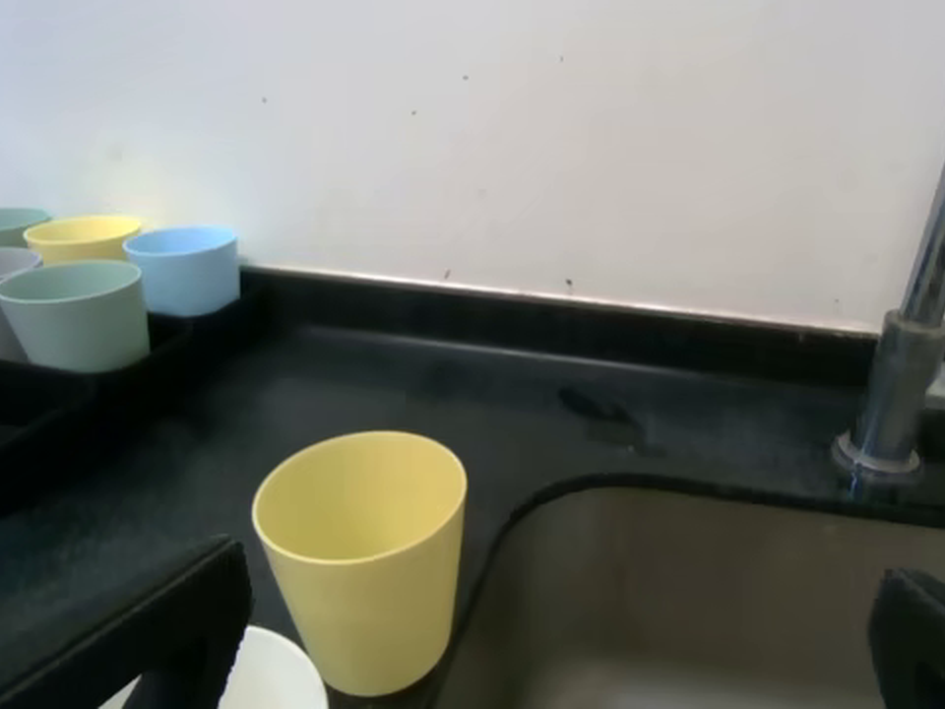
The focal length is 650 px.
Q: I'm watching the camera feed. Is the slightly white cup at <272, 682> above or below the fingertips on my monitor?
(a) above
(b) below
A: (b)
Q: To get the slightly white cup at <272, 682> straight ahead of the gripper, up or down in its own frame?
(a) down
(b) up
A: (a)
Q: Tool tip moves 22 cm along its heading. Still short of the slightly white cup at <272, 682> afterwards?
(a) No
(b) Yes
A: (a)
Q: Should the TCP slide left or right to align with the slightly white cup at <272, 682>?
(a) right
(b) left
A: (b)
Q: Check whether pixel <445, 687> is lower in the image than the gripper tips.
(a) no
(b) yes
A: (b)
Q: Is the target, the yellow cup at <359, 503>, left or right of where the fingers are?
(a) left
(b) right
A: (a)
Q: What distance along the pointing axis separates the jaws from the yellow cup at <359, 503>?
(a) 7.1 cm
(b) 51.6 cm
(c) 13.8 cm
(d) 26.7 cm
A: (c)
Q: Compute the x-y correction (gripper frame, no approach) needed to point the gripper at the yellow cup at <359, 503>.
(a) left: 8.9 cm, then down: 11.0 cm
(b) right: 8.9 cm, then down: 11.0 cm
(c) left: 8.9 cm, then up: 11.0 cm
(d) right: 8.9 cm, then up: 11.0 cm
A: (a)
